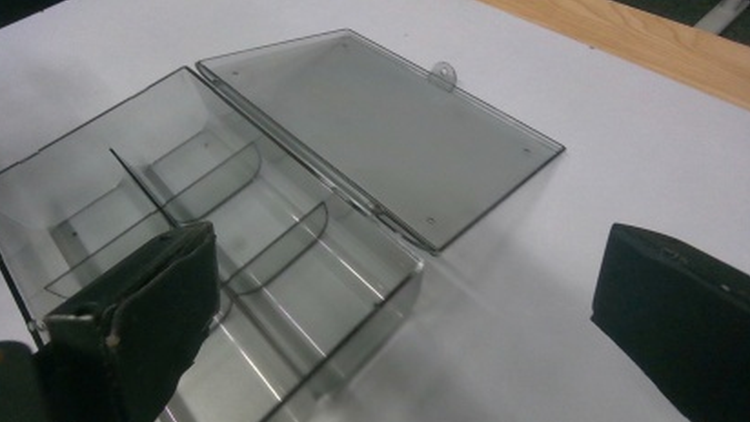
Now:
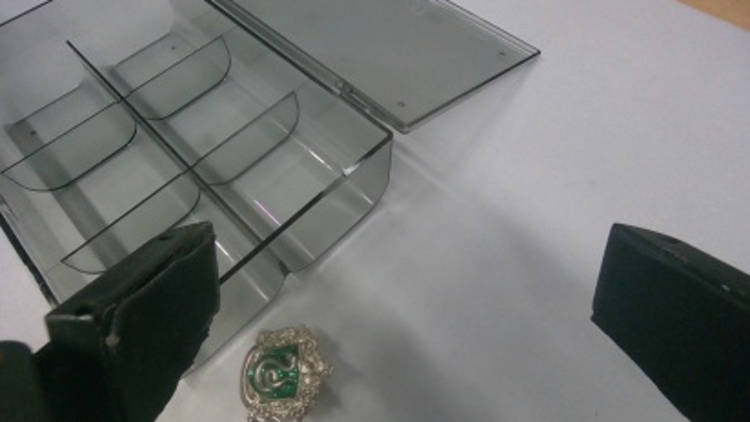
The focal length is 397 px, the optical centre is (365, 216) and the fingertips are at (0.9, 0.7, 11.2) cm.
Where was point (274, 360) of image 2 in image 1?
out of view
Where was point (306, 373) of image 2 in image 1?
out of view
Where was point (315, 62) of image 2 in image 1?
[346, 181]
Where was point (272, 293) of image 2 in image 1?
[304, 417]
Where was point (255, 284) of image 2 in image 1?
[292, 414]
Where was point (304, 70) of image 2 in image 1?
[335, 188]
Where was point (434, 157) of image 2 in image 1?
[463, 261]
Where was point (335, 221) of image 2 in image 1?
[370, 339]
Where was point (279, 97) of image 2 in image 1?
[309, 205]
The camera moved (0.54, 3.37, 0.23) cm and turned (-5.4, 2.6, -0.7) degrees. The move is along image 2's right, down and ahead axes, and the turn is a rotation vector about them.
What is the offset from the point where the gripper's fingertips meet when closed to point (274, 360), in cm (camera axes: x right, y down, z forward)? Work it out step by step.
Match in image 1: out of view, so can't triangulate
Depth by eye ~ 14.9 cm
Right of the camera = (x - centre x) * depth / focal length = (274 - 365) * 14.9 / 397 = -3.4 cm
Down from the camera = (y - centre y) * depth / focal length = (360 - 216) * 14.9 / 397 = 5.4 cm
From the fingertips = (right, down, depth) - fingertips = (-3.4, 5.4, 14.9) - (0.9, 0.7, 11.2) = (-4.3, 4.7, 3.7) cm
Between the fingers? no
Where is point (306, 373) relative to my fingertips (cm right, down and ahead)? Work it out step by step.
Match in image 1: out of view, so can't triangulate
Depth by eye ~ 14.2 cm
Right of the camera = (x - centre x) * depth / focal length = (306 - 365) * 14.2 / 397 = -2.1 cm
Down from the camera = (y - centre y) * depth / focal length = (373 - 216) * 14.2 / 397 = 5.6 cm
From the fingertips = (right, down, depth) - fingertips = (-2.1, 5.6, 14.2) - (0.9, 0.7, 11.2) = (-3.0, 4.9, 3.0) cm
Between the fingers? no
